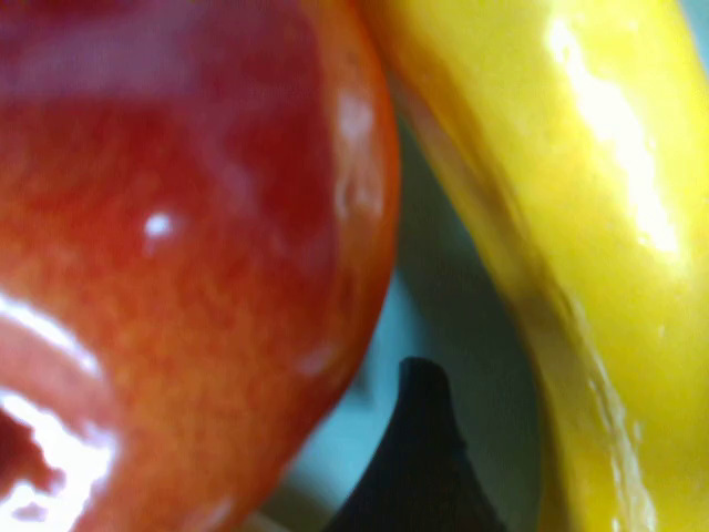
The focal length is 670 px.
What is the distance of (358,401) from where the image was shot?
131mm

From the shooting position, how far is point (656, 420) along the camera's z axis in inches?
3.74

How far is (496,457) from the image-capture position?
13.2 centimetres

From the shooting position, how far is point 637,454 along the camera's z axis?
0.098m

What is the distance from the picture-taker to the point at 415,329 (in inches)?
4.96

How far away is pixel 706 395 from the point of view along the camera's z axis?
3.67 inches

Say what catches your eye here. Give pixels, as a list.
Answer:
- banana (577, 200)
- red apple (166, 254)
